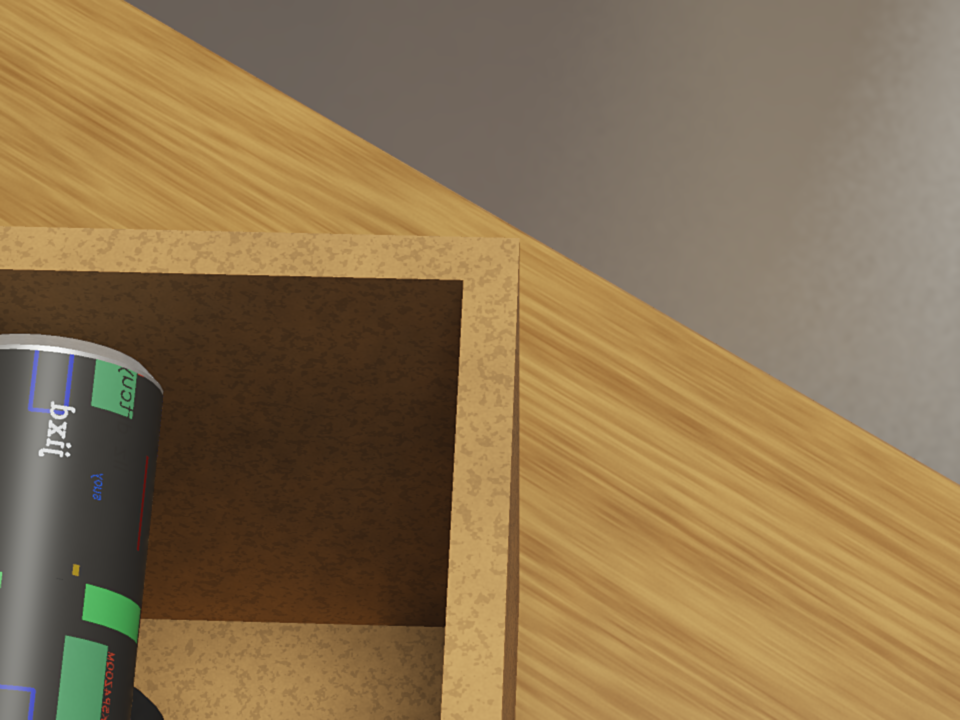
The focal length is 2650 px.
Work out how far point [117, 650] is from the camera's viewpoint.
a: 107.3 cm b: 58.1 cm
b: 58.1 cm
Camera distance of point [343, 567]?
a: 35.6 cm b: 73.1 cm
b: 73.1 cm
Is the separation between point [554, 51] and the camera under 200 cm?
a: Yes b: No
a: Yes
Camera-wise, point [255, 288] or point [383, 705], which is closer?
a: point [383, 705] b: point [255, 288]
b: point [255, 288]
From the camera's point of view, is point [516, 86] or point [223, 215] farther away?
a: point [223, 215] b: point [516, 86]
b: point [516, 86]
what's the real distance point [383, 705] to point [516, 86]
a: 367.1 cm b: 193.4 cm c: 53.6 cm d: 101.8 cm
d: 101.8 cm
